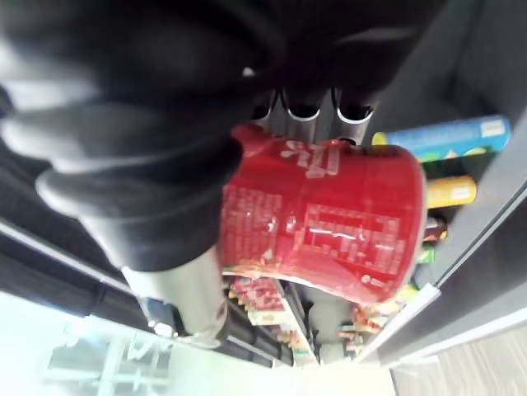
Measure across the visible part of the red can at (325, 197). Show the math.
Actual size ≈ 5.8 cm
Opposite edges: (313, 285), (334, 141)
Apparent size = √((334 - 313)² + (285 - 141)²) = 146 px
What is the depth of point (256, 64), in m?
0.06
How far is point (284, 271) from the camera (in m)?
0.09
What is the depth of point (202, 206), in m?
0.07
